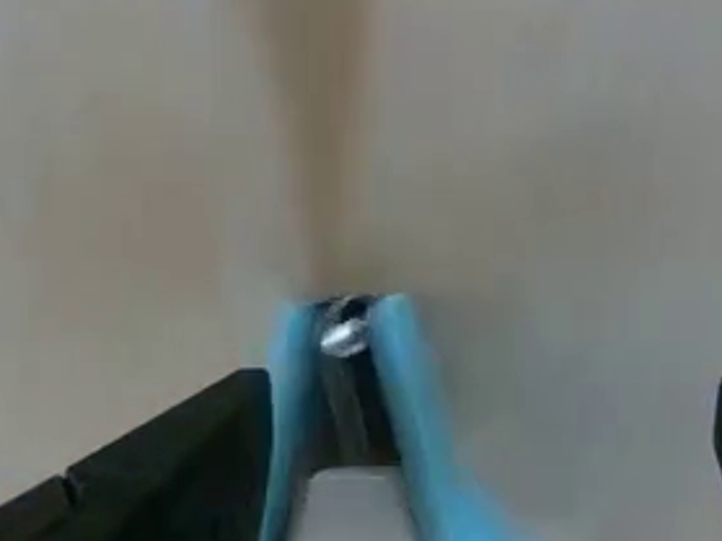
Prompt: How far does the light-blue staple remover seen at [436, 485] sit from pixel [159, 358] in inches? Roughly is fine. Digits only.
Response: 2

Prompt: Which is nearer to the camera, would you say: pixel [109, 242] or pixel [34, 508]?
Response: pixel [34, 508]

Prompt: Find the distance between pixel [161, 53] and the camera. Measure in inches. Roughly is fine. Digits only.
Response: 5

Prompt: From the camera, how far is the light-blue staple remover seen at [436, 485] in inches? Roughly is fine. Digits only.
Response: 5

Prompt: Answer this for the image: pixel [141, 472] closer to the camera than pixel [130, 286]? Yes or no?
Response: yes

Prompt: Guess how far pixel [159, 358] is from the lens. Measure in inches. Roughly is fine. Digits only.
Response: 5

